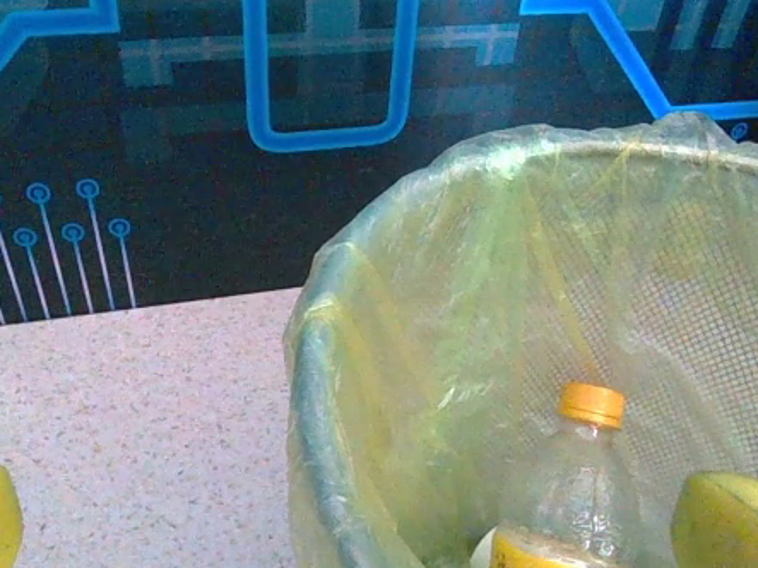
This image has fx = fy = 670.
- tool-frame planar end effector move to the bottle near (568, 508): 10 centimeters to the right, 17 centimeters down
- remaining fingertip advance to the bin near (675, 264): 20 centimeters
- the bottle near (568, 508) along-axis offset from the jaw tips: 15 centimeters
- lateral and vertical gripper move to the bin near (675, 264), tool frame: 15 centimeters to the right, 6 centimeters down
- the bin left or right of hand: right
